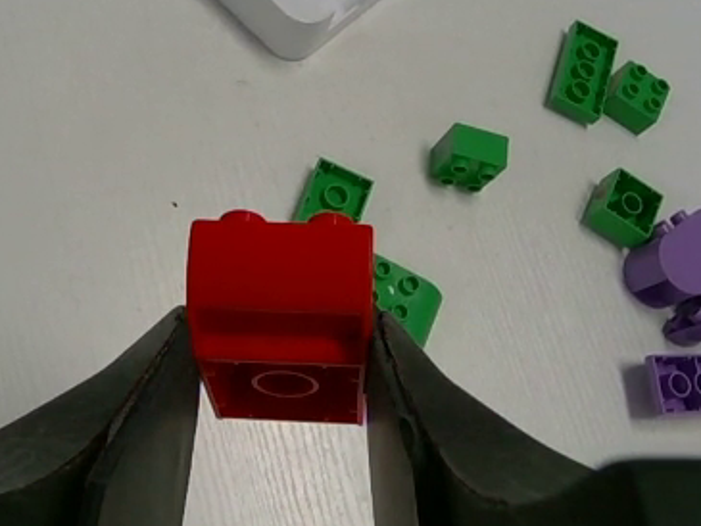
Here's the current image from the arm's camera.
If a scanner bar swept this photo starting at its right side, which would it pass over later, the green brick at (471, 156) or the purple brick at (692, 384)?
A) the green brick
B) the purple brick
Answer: A
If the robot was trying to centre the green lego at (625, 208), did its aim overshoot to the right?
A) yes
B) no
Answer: B
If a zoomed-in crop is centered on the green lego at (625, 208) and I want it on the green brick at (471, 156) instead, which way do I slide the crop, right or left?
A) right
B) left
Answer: B
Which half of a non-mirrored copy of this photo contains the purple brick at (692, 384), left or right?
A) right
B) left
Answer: A
